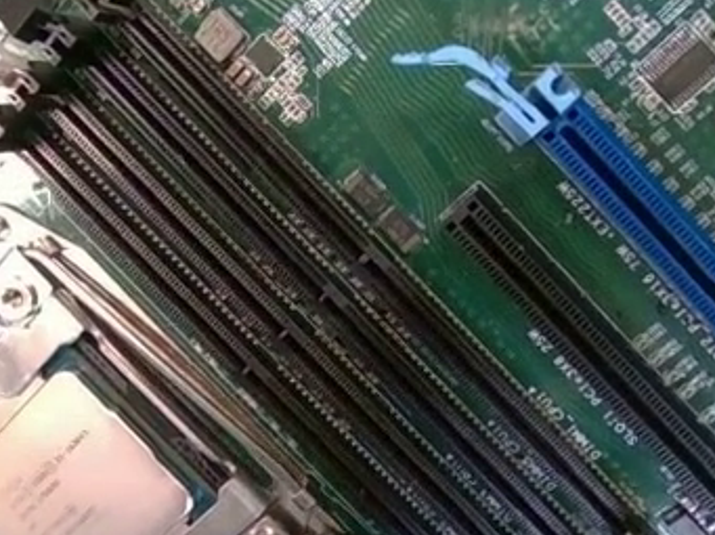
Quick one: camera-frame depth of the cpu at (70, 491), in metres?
About 0.161 metres from the camera.

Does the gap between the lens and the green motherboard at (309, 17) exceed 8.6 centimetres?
Yes.

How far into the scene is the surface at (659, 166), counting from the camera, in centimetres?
It's 14.2 centimetres away.

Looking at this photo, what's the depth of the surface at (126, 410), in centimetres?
15.8 centimetres.

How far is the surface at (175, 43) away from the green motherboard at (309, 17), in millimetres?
roughly 24 millimetres

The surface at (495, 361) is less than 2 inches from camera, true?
No.

